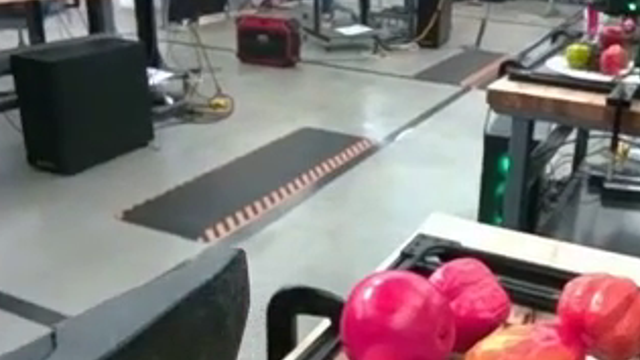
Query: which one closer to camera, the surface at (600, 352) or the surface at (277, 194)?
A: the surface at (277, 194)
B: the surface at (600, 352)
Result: B
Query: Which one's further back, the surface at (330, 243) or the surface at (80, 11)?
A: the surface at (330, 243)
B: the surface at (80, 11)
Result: B
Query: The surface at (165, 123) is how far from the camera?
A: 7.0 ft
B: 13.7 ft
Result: B
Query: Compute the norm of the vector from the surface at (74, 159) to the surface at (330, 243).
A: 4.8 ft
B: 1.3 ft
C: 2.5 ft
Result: A
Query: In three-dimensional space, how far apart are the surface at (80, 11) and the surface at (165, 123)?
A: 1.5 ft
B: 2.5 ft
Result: B
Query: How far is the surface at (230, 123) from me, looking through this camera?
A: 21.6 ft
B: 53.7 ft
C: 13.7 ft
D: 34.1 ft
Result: C
